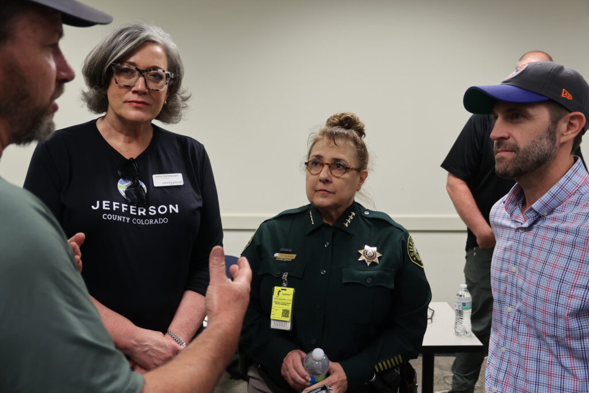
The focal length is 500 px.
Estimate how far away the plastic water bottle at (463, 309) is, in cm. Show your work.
Opposite edges: (463, 283), (462, 336)
Real span ≈ 25.7 cm
Span in pixels = √((463 - 462)² + (336 - 283)²) = 53 px
Distance = focal length × real span / span in pixels = 500 × 25.7 / 53 = 242.5 cm
